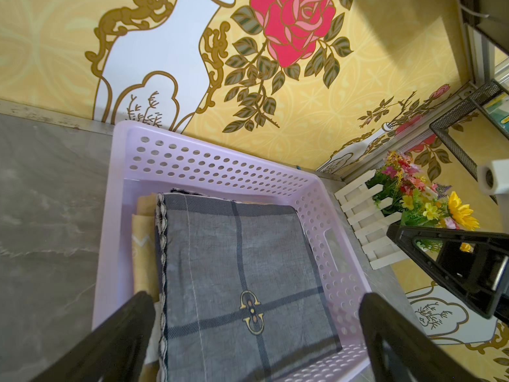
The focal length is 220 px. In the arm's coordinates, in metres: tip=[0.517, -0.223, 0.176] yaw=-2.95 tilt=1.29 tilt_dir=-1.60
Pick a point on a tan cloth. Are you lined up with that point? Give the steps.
Tan cloth: at (142, 235)
Spot straight below the gripper: (147, 348)
Gap right in the picture: about -0.033 m
Gap up in the picture: about 0.086 m
Picture right, in the arm's axes = (cos(yaw), sin(yaw)) = (cos(-2.95), sin(-2.95)) = (-0.982, -0.190)
Picture up, in the arm's axes = (-sin(yaw), cos(yaw)) = (0.190, -0.982)
Move = gap right * picture right + gap up * picture up = -0.033 * (-0.982, -0.190) + 0.086 * (0.190, -0.982) = (0.049, -0.078) m
Target = tip + move = (0.517, -0.223) + (0.049, -0.078) = (0.566, -0.301) m
Distance to move = sqrt(0.049^2 + (-0.078)^2) = 0.092 m
Lined up (within 0.02 m)? 0.092 >= 0.02, so no
